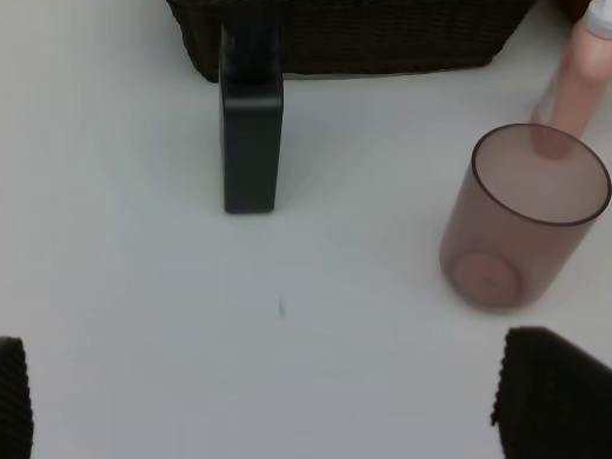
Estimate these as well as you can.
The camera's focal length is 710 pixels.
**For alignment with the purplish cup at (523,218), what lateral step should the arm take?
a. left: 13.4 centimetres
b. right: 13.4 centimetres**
b

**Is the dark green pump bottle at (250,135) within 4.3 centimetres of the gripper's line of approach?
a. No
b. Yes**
a

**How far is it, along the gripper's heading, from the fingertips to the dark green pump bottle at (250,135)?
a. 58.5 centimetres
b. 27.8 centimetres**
b

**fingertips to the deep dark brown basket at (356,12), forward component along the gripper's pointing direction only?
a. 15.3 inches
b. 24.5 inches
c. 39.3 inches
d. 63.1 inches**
a

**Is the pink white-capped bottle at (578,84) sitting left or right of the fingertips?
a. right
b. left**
a

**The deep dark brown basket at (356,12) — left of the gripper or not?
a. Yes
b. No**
b

